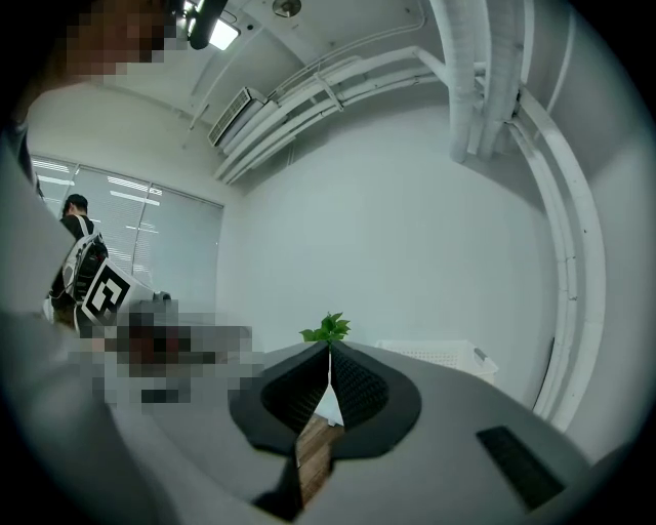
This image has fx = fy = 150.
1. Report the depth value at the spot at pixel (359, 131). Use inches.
47.4 in
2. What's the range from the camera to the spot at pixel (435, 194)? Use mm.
854 mm
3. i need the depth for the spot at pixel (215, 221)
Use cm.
189.0 cm
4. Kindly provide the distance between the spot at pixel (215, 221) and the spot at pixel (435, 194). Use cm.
254.1 cm
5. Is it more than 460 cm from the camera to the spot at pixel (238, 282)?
no
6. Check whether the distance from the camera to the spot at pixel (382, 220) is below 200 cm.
yes
